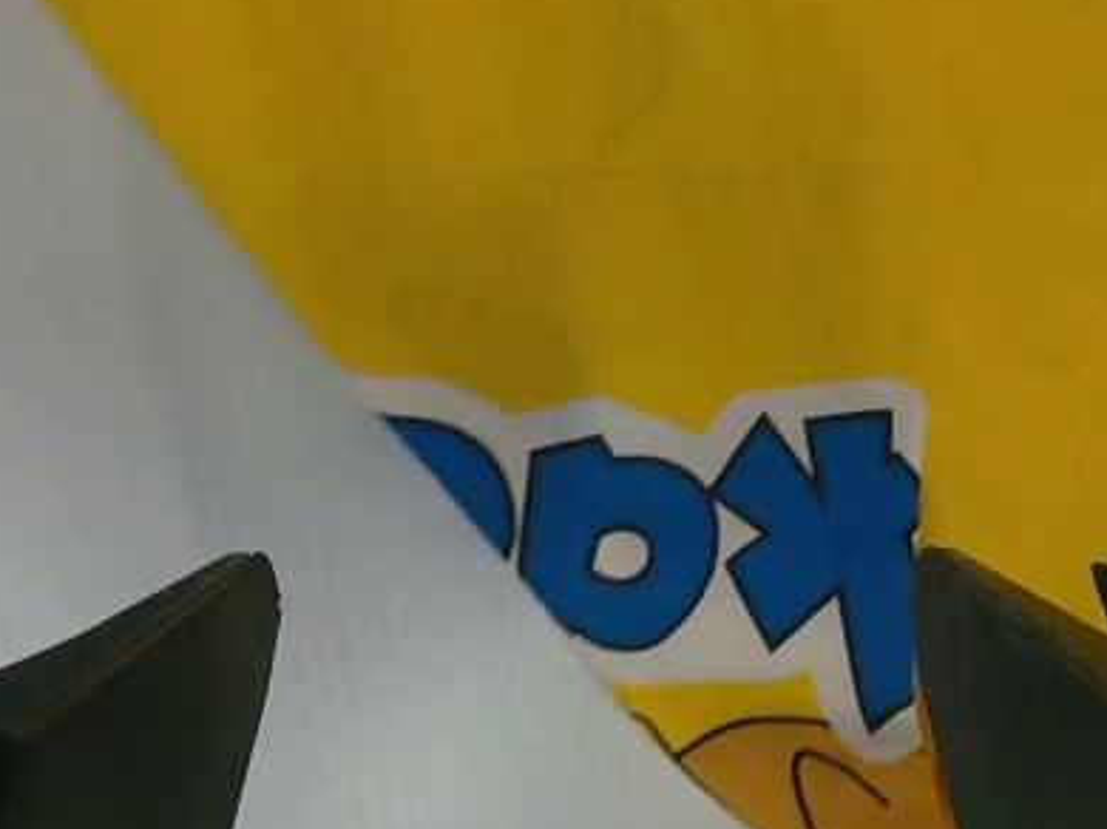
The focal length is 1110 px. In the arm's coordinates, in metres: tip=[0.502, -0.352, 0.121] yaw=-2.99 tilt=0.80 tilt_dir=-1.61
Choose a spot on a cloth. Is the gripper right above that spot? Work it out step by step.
Cloth: pixel (722, 129)
Going straight down, the gripper lands at: (516, 491)
Error right in the image: about 0.044 m
Error up in the image: about 0.076 m
Image right, in the arm's axes = (cos(yaw), sin(yaw)) = (cos(-2.99), sin(-2.99)) = (-0.989, -0.151)
Image up, in the arm's axes = (-sin(yaw), cos(yaw)) = (0.151, -0.989)
Move = error right * image right + error up * image up = 0.044 * (-0.989, -0.151) + 0.076 * (0.151, -0.989) = (-0.032, -0.082) m
Target = tip + move = (0.502, -0.352) + (-0.032, -0.082) = (0.470, -0.434) m
Distance to move = sqrt((-0.032)^2 + (-0.082)^2) = 0.088 m
Lined up (within 0.02 m)? 0.088 >= 0.02, so no
